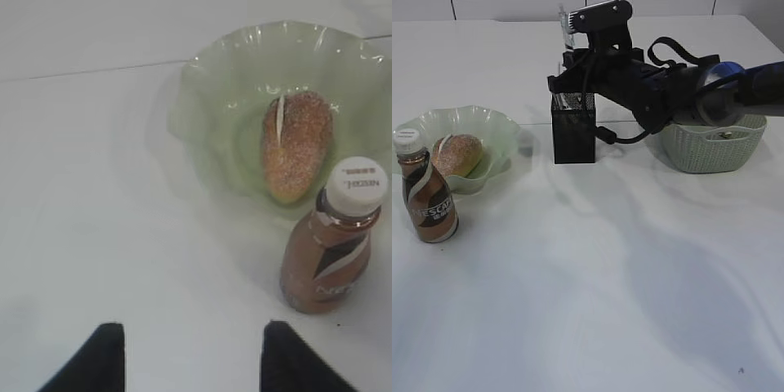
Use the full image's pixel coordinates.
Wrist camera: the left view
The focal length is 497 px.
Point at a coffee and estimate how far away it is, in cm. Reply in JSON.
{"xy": [334, 244], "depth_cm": 31.3}
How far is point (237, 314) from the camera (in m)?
0.414
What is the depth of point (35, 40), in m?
0.590
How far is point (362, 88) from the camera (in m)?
0.482
